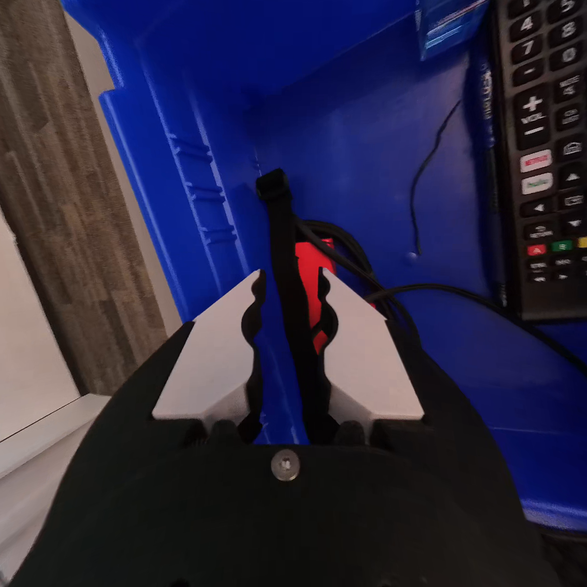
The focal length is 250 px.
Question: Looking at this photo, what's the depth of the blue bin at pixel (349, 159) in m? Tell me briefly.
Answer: 0.163 m.

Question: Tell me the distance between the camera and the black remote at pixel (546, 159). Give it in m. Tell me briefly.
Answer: It's 0.112 m away.

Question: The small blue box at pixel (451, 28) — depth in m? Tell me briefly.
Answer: It's roughly 0.117 m from the lens.

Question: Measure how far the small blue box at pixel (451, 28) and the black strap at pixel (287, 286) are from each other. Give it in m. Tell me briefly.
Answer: They're about 0.158 m apart.

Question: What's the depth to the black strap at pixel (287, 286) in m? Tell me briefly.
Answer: The depth is 0.181 m.

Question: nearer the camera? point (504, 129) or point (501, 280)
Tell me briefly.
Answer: The closer one is point (504, 129).

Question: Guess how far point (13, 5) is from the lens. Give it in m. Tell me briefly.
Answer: Around 1.186 m.

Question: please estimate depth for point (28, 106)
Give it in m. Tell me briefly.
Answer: 1.347 m, roughly.

